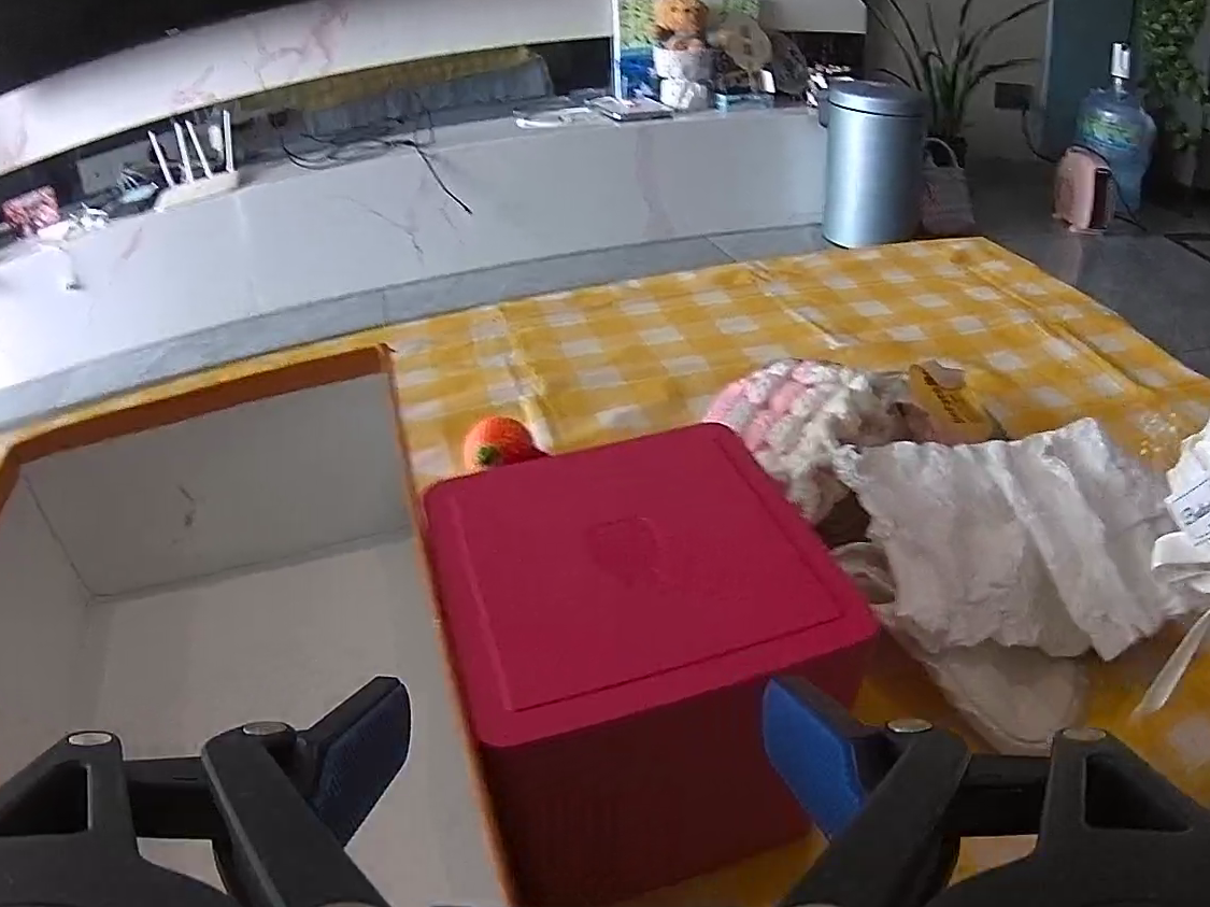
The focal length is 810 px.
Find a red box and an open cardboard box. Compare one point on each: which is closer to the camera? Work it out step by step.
Red box: at (637, 578), depth ~ 23.6 cm
Open cardboard box: at (174, 556), depth ~ 39.4 cm
Compare the depths: 23.6 < 39.4
Closer to the camera: red box
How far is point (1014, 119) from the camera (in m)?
2.13
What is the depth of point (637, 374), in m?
0.55
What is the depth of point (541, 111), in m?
1.76
